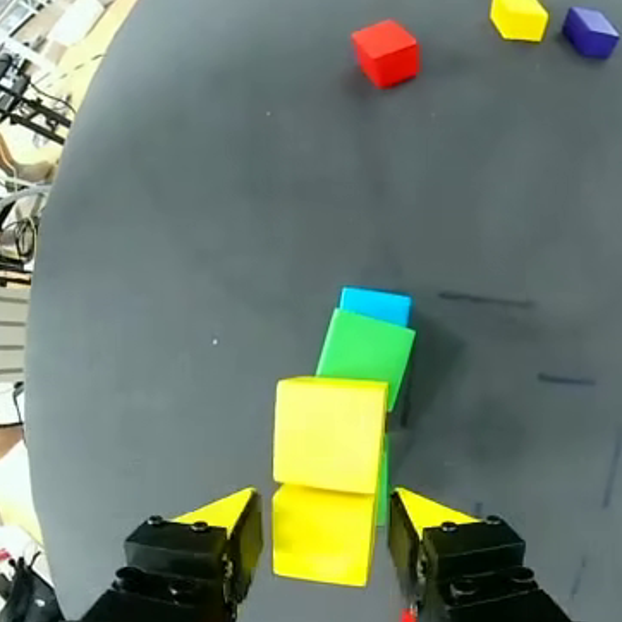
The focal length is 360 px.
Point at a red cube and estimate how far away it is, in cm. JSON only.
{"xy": [401, 60], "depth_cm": 15.4}
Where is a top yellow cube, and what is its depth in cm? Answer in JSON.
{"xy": [329, 425], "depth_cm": 9.8}
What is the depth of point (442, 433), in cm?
17.8
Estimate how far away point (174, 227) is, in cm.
20.5
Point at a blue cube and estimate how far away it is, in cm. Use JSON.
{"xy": [385, 306], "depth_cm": 15.2}
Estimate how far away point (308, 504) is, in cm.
10.0
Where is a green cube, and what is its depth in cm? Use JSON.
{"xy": [363, 347], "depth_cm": 12.5}
